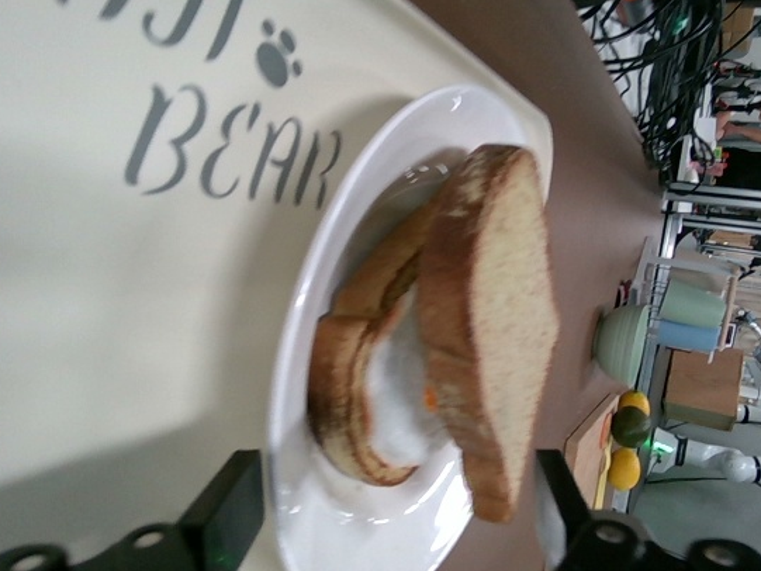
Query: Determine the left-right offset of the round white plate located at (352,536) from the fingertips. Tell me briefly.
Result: Close to 0.9 in to the left.
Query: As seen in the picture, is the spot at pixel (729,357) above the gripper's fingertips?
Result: Yes.
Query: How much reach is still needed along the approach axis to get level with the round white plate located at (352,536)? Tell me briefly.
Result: The round white plate located at (352,536) is 2.1 in ahead.
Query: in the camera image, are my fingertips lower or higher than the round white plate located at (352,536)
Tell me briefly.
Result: The fingertips are higher in the camera image.
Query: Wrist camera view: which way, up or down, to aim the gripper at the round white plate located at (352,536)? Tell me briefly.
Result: That's a move down.
